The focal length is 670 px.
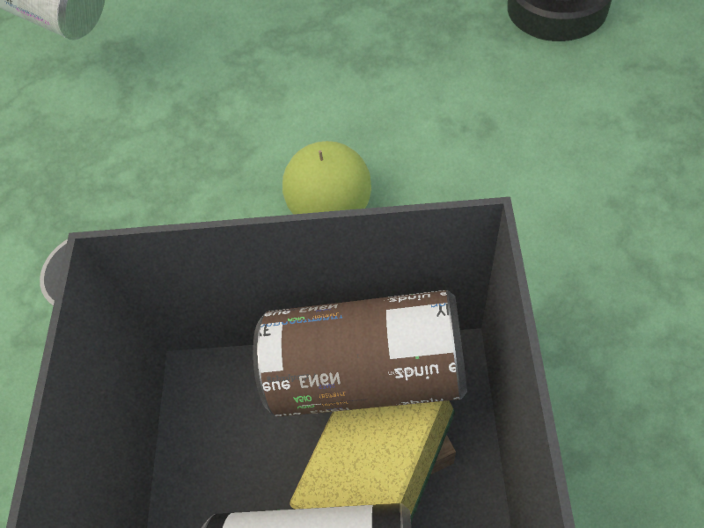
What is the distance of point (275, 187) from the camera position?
61.9cm

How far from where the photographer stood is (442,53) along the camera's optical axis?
2.257ft

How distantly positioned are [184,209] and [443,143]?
247 millimetres

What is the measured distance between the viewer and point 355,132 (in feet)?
2.11

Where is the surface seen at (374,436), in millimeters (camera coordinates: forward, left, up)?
(422, -14, -108)

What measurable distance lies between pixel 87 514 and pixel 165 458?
11.0cm

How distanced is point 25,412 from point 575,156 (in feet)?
1.67

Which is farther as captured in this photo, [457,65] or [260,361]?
[457,65]

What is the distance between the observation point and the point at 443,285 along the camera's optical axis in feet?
1.52

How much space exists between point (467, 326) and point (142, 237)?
25.5cm

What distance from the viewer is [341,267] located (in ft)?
1.43

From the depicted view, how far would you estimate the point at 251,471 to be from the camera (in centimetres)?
48.6

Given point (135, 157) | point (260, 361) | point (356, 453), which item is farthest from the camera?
point (135, 157)

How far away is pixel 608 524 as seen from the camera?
449 mm

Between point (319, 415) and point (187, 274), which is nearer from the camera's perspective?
point (187, 274)

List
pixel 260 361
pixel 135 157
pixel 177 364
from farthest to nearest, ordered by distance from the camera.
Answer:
pixel 135 157 → pixel 177 364 → pixel 260 361

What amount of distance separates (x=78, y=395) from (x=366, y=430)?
17.3cm

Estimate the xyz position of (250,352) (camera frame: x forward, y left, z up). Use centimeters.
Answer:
(53.3, 8.0, -7.0)

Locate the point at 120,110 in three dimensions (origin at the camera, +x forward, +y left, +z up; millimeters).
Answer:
(687, 237, 157)

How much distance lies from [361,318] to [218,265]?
102 mm

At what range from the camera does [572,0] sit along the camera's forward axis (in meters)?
0.66

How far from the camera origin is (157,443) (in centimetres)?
50.2

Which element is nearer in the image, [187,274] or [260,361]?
[260,361]
